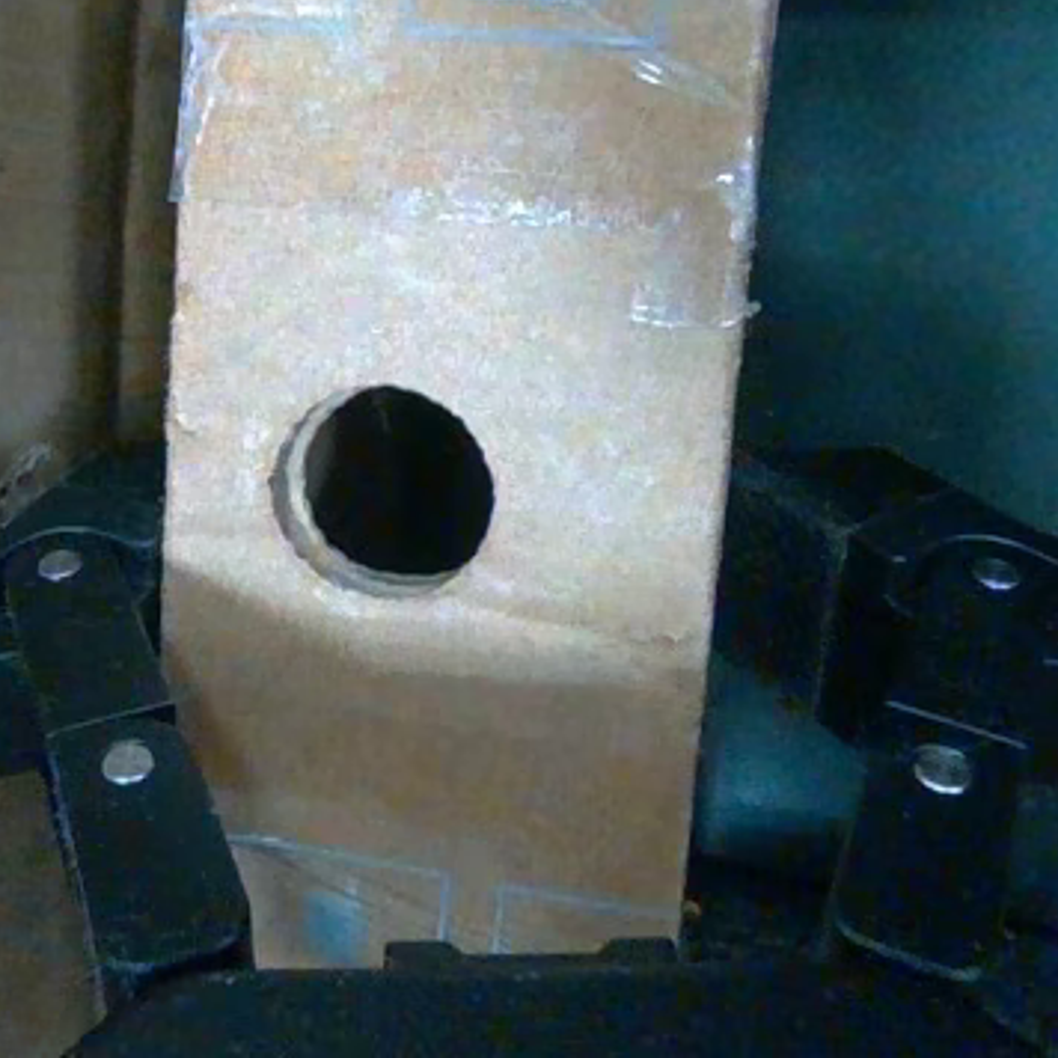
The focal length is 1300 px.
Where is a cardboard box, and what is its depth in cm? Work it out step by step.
Location: (465, 346)
Endpoints: (172, 279), (751, 309)
Apparent size = √((751 − 172)² + (309 − 279)²) = 580 px
True size ≈ 5.3 cm
Depth = focal length × true size / apparent size = 1300 × 5.3 / 580 = 11.9 cm
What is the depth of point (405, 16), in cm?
11.6
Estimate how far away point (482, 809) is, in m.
0.120
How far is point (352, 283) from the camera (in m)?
0.119
